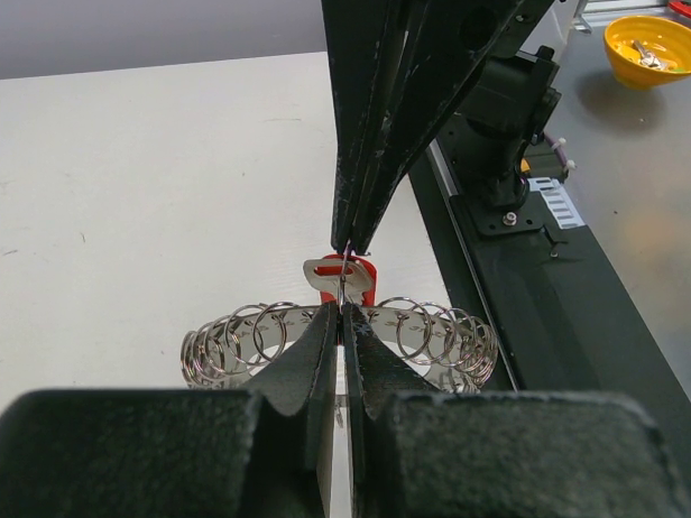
depth at the spot at pixel (240, 238)	44.4cm
nearest pick (the spot at pixel (292, 196), the spot at pixel (654, 92))	The spot at pixel (292, 196)
depth to the spot at pixel (581, 126)	53.9cm
distance camera to the spot at pixel (656, 214)	46.4cm
the spot at pixel (581, 126) ↔ the spot at pixel (232, 352) distance	54.0cm
